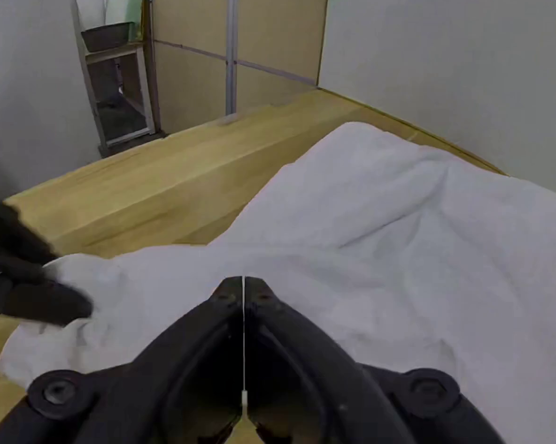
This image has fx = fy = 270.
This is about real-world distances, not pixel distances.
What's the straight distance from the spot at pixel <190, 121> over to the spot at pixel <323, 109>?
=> Around 78.0 cm, point to point.
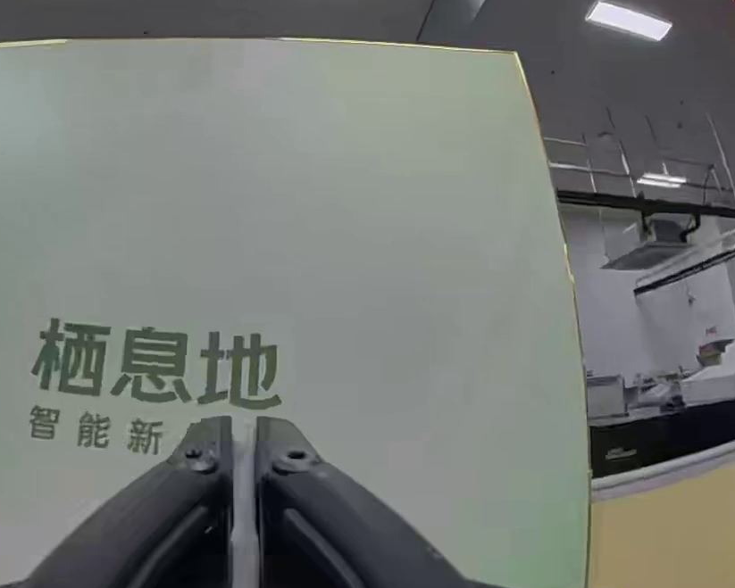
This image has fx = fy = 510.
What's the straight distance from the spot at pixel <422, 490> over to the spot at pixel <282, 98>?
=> Around 57.8 cm, point to point.
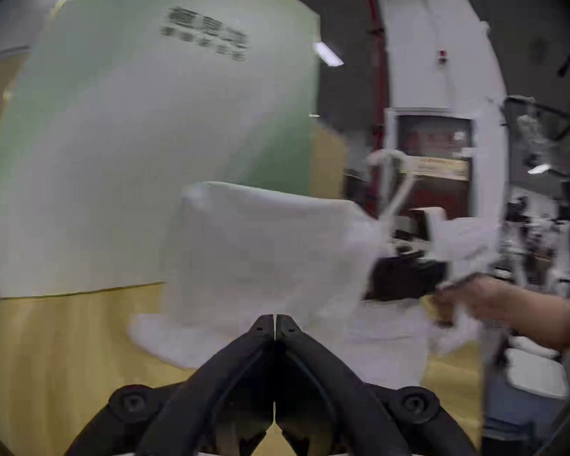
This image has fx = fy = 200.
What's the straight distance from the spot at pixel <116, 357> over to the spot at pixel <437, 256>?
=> Around 49.5 cm, point to point.
